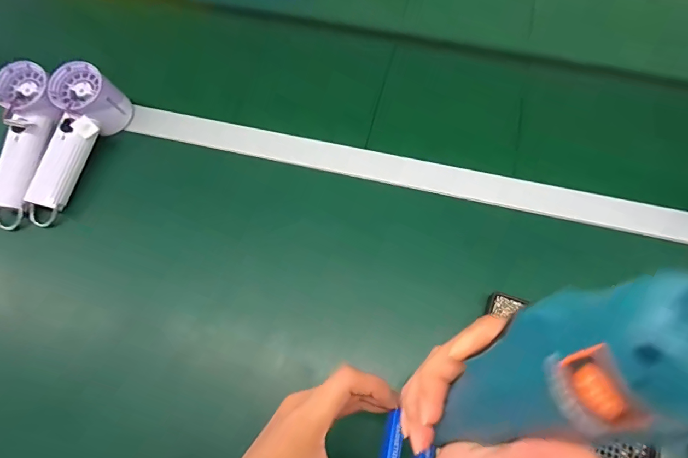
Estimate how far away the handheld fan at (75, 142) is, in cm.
49.1
